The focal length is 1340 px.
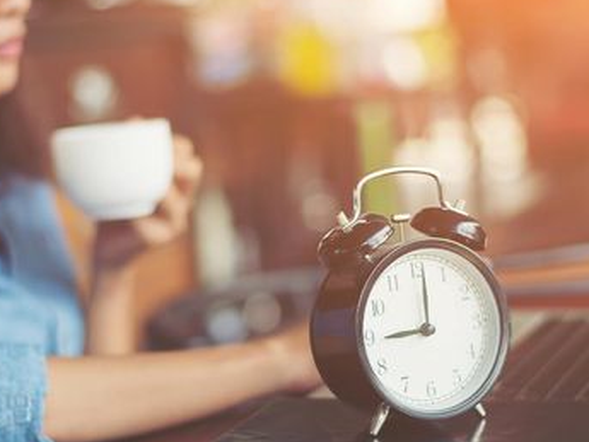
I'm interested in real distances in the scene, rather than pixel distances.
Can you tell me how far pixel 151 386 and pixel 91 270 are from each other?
496mm

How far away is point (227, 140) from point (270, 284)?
2.68 m

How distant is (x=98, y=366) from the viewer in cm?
107

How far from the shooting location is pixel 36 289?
143cm

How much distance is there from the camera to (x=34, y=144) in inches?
63.5

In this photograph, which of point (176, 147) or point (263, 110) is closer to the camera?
point (176, 147)

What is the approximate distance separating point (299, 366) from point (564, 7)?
4.56 m

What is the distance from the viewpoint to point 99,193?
127 centimetres

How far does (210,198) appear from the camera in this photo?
4558 millimetres

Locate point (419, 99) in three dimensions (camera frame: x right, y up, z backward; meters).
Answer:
(0.49, 0.48, -5.29)

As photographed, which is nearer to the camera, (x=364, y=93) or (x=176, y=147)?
(x=176, y=147)

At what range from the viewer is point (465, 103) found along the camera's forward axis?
600 centimetres

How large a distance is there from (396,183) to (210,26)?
827 millimetres

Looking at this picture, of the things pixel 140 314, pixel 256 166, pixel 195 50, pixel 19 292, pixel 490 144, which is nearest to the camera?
pixel 19 292

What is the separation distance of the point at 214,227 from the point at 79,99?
1.13m

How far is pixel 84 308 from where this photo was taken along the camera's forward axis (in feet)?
5.10

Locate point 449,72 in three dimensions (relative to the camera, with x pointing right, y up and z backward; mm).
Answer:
(724, 691, -6264)

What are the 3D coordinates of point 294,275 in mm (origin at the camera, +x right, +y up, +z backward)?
(0, -96, -2346)

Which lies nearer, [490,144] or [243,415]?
[243,415]

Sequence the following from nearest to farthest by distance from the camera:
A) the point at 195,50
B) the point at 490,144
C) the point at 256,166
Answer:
1. the point at 195,50
2. the point at 256,166
3. the point at 490,144

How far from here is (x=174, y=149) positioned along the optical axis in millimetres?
1374

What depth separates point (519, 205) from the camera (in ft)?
19.2

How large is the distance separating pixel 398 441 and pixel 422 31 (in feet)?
18.2
